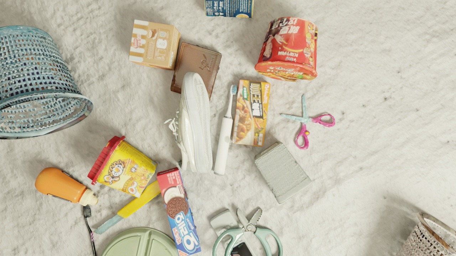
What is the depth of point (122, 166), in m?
0.71
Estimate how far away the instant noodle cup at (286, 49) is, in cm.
72.1
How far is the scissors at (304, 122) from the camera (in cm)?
78.4
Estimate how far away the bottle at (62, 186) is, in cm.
80.3
